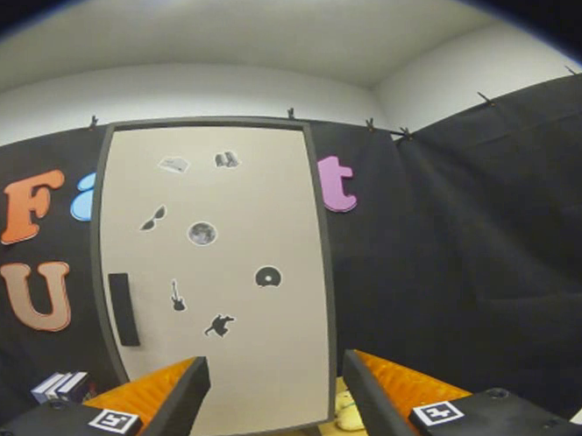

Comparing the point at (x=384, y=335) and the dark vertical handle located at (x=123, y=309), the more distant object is the point at (x=384, y=335).
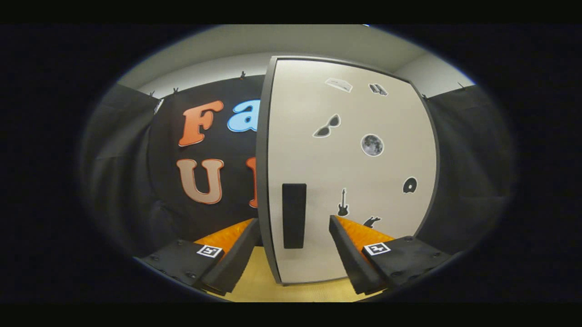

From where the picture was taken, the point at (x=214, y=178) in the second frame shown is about 751 mm away.
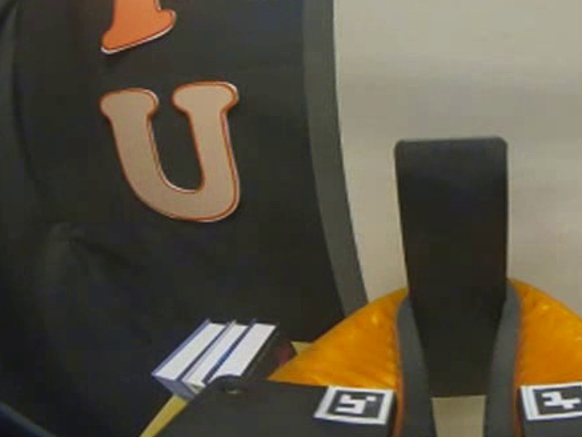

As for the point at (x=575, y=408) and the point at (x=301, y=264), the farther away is the point at (x=301, y=264).
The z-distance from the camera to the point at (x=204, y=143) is 818 mm.
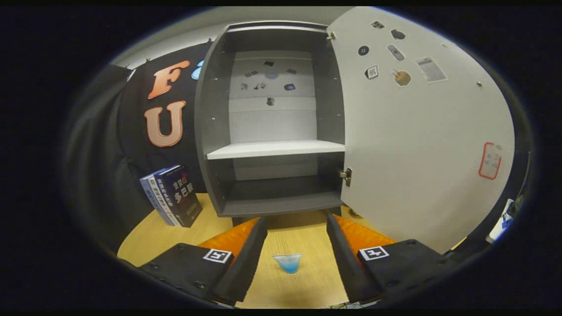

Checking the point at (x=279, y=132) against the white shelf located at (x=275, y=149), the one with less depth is the white shelf located at (x=275, y=149).
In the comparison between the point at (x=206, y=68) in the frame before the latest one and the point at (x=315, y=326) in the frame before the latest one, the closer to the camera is the point at (x=206, y=68) in the frame before the latest one.
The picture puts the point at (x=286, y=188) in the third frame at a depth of 796 mm.
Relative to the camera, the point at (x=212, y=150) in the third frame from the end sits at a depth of 751 mm.
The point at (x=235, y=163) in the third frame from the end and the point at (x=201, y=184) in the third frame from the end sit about 270 mm from each other.
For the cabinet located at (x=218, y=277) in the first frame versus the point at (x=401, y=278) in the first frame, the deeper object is the point at (x=401, y=278) in the first frame.
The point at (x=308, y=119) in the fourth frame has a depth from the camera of 717 mm.
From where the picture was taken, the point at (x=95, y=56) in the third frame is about 860 mm away.
